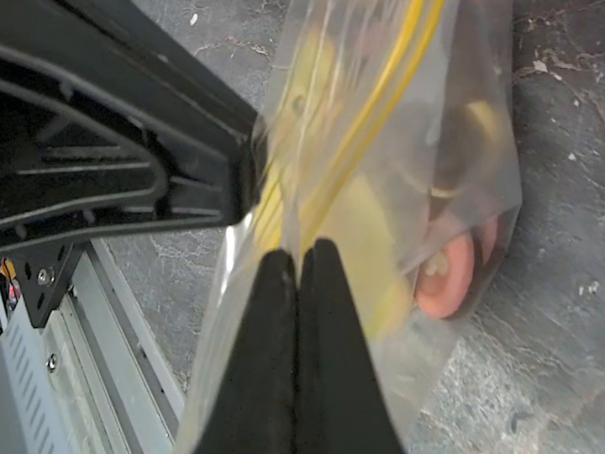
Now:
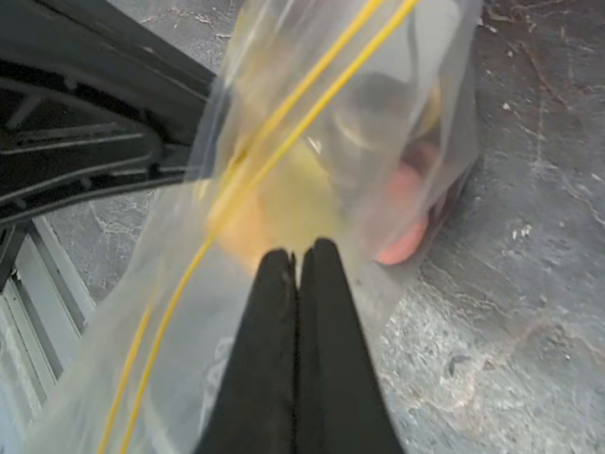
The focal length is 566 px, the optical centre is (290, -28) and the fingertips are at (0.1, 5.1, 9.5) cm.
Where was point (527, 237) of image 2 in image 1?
[594, 294]
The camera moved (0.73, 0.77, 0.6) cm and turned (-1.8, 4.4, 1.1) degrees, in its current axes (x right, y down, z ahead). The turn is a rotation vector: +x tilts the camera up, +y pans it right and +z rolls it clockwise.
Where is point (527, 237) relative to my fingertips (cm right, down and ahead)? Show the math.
Match in image 1: (594, 294)
Lens distortion: small, but non-square pixels can throw off triangulation
Depth by eye ≈ 18.1 cm
Right of the camera ≈ 7.6 cm
Down from the camera ≈ 7.9 cm
Offset = (right, down, depth) − fingertips = (7.6, 7.9, 18.1) − (0.1, 5.1, 9.5) = (7.5, 2.8, 8.6) cm
Would closing now pinch that exact spot? no
